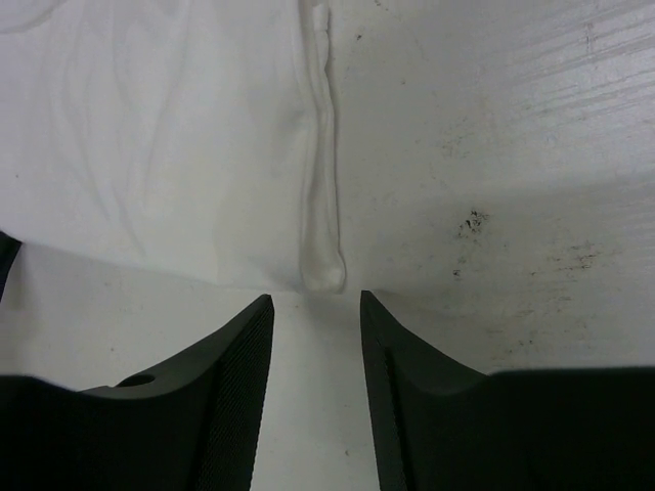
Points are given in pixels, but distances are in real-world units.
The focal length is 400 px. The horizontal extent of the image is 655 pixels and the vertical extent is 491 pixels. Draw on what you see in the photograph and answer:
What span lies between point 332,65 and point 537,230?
9.1 centimetres

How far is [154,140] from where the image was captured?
0.212m

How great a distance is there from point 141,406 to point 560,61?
12.6cm

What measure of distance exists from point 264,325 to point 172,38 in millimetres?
150

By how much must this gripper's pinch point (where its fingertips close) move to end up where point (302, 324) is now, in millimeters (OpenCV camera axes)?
(-7, 14, 28)

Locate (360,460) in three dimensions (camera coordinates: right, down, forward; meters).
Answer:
(0.014, 0.092, 0.173)

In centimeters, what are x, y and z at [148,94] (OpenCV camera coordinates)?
(-9.3, -8.0, 20.7)

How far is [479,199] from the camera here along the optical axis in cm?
12.7

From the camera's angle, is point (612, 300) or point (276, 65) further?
point (276, 65)

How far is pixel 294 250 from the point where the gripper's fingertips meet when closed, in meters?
0.031

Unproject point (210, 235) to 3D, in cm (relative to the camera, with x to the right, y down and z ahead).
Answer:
(-5.9, -0.7, 20.0)

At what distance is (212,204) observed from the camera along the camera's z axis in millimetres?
195

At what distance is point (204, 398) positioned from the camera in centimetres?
6.9

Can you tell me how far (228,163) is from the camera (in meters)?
0.184

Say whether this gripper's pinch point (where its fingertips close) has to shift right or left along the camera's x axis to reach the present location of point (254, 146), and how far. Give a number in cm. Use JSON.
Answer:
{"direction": "left", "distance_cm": 2.7}

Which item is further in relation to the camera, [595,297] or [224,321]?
[224,321]

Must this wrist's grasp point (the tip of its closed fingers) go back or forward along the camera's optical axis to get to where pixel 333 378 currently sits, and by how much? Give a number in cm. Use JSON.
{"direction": "forward", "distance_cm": 2.4}

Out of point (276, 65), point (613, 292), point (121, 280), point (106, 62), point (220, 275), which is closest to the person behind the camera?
point (613, 292)

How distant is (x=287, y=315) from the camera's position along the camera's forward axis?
181mm

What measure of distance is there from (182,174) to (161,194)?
2.2cm

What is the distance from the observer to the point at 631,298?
109mm

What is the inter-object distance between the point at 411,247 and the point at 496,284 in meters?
0.031

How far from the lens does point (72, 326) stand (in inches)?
12.22

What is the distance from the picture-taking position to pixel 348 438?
17.4cm

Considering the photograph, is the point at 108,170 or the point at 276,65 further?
the point at 108,170

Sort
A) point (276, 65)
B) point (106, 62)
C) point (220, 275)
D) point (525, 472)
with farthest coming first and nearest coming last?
point (106, 62), point (220, 275), point (276, 65), point (525, 472)

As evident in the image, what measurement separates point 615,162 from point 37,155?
1.137ft
